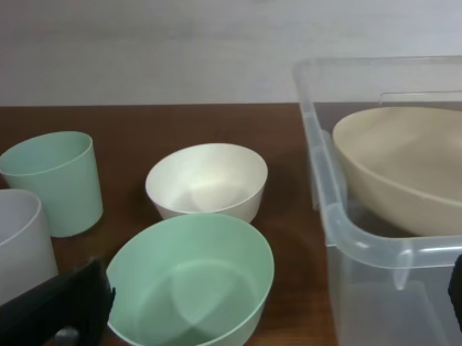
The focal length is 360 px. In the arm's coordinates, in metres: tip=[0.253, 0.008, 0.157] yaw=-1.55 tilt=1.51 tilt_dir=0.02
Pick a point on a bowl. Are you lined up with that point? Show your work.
Bowl: pixel (208, 179)
Where the gripper would land if it went straight down: below the image
Gap right in the image ≈ -0.086 m
Gap up in the image ≈ 0.268 m
Image right, in the arm's axes = (cos(yaw), sin(yaw)) = (cos(-1.55), sin(-1.55)) = (0.021, -1.000)
Image up, in the arm's axes = (-sin(yaw), cos(yaw)) = (1.000, 0.021)
Move = gap right × image right + gap up × image up = -0.086 × (0.021, -1.000) + 0.268 × (1.000, 0.021) = (0.266, 0.092) m
New position = tip + move = (0.253, 0.008) + (0.266, 0.092) = (0.519, 0.100) m
Distance to move = √(0.266² + 0.092²) = 0.281 m
Lined up (within 0.02 m)? 0.281 ≥ 0.02, so no
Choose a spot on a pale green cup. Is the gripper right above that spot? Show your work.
Pale green cup: pixel (44, 175)
Where the gripper would land if it went straight down: below the image
Gap right in the image ≈ -0.203 m
Gap up in the image ≈ 0.182 m
Image right, in the arm's axes = (cos(yaw), sin(yaw)) = (cos(-1.55), sin(-1.55)) = (0.021, -1.000)
Image up, in the arm's axes = (-sin(yaw), cos(yaw)) = (1.000, 0.021)
Move = gap right × image right + gap up × image up = -0.203 × (0.021, -1.000) + 0.182 × (1.000, 0.021) = (0.178, 0.207) m
New position = tip + move = (0.253, 0.008) + (0.178, 0.207) = (0.431, 0.215) m
Distance to move = √(0.178² + 0.207²) = 0.273 m
Lined up (within 0.02 m)? 0.273 ≥ 0.02, so no
